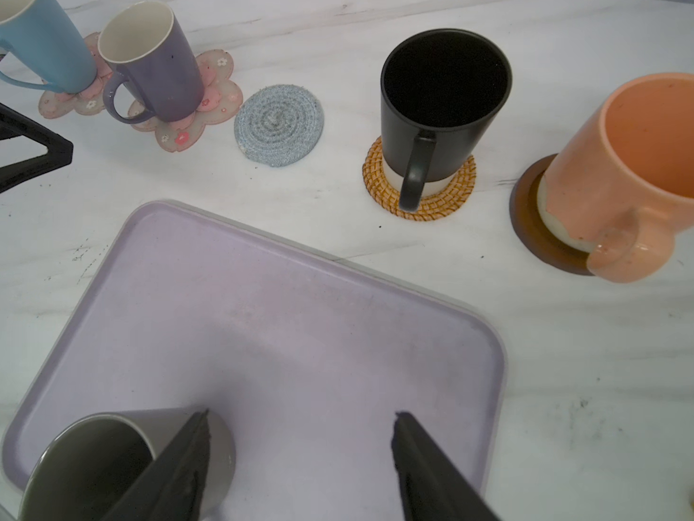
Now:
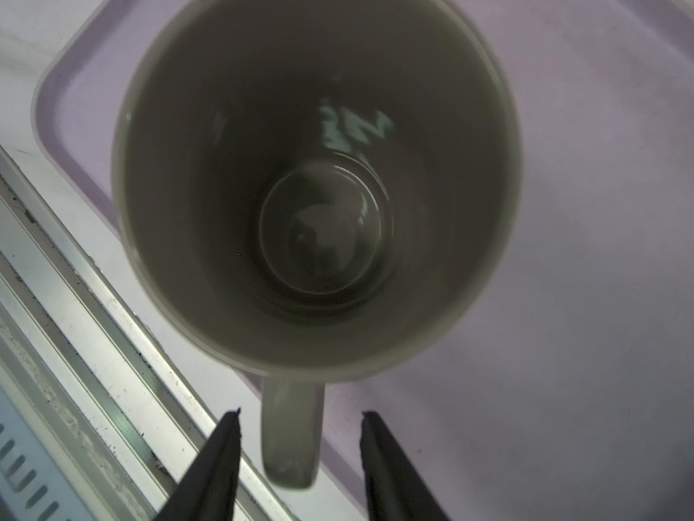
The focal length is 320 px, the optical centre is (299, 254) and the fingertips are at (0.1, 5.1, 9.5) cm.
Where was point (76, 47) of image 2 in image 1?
[29, 397]
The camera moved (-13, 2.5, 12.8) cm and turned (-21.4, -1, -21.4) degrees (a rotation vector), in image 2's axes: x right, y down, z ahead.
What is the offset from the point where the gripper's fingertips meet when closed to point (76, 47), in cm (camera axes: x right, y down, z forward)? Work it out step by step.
Same point in image 1: (29, 397)
Lens distortion: small, but non-square pixels can throw off triangulation
Depth ≈ 18.7 cm
Right of the camera ≈ -13.1 cm
Down from the camera ≈ -11.3 cm
Offset = (right, down, depth) − fingertips = (-13.1, -11.3, 18.7) − (0.1, 5.1, 9.5) = (-13.2, -16.4, 9.2) cm
Between the fingers? no
